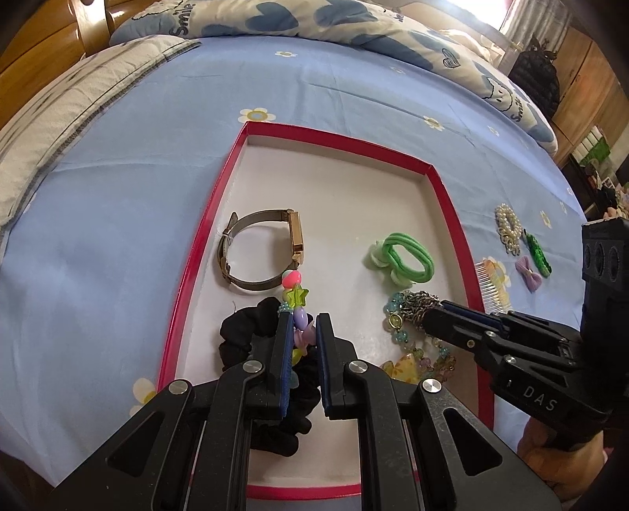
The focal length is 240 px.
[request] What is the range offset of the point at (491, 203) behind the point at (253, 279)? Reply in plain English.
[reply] Looks like 11.5 centimetres.
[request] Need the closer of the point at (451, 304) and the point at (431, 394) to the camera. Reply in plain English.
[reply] The point at (431, 394) is the nearer one.
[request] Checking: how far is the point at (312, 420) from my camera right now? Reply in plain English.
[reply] 12.1 centimetres from the camera.
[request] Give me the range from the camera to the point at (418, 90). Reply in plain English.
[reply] Estimated at 43.6 centimetres.
